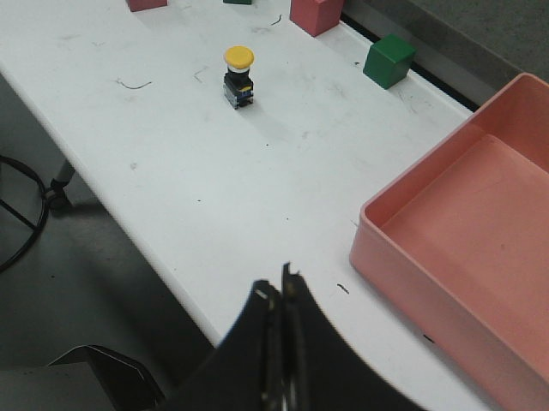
Distance of the spot at (x=541, y=82) from camera < 100cm? Yes or no?
Yes
Need depth of the spot at (x=182, y=298) from the camera.
I'd estimate 43.2cm.
how far is it the spot at (x=76, y=108) to the spot at (x=429, y=38)
My estimate is 49.2cm.
How far back from the lens is the spot at (x=95, y=58)?
I'd say 61.2cm.
what depth is the spot at (x=497, y=34) at
I'd say 56.2cm.
So how far away from us is the spot at (x=429, y=38) in this picture?
Its depth is about 60.1cm.
Do you think the spot at (x=543, y=283) or the spot at (x=76, y=108) is closer to the camera?
The spot at (x=543, y=283) is closer to the camera.
